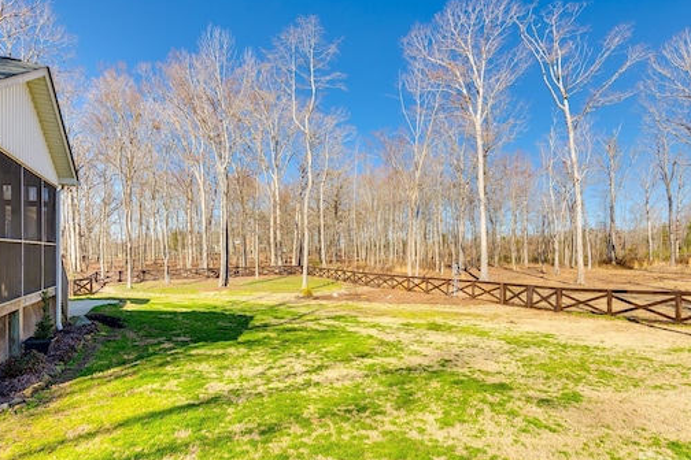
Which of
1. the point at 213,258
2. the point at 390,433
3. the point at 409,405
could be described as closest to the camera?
the point at 390,433

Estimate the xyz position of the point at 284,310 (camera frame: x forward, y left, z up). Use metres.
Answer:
(13.83, 2.29, -3.01)

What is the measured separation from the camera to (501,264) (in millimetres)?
40104

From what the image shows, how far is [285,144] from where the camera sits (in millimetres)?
28912

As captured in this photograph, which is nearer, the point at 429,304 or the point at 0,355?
the point at 0,355

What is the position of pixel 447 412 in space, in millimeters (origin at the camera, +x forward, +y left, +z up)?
(4643, -1284, -2307)

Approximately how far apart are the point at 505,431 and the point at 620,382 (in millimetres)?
2971

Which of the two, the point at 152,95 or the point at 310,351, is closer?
the point at 310,351

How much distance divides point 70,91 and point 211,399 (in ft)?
76.0

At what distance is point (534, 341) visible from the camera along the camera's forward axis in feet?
28.2

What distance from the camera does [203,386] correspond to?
541 centimetres

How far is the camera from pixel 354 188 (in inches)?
1608

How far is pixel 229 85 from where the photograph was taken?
22.8m

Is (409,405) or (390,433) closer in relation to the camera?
(390,433)

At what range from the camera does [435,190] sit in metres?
33.5

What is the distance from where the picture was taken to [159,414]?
4432 millimetres

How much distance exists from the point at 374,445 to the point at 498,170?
37257 mm

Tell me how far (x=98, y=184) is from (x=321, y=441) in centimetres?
3328

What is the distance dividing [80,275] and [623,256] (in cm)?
4855

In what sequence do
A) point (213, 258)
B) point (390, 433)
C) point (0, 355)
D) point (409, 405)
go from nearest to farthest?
point (390, 433) → point (409, 405) → point (0, 355) → point (213, 258)

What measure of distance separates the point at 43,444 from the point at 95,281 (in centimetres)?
2204

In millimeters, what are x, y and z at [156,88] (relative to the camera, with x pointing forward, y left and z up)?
(24521, 12357, 9275)

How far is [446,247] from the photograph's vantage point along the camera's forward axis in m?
44.7
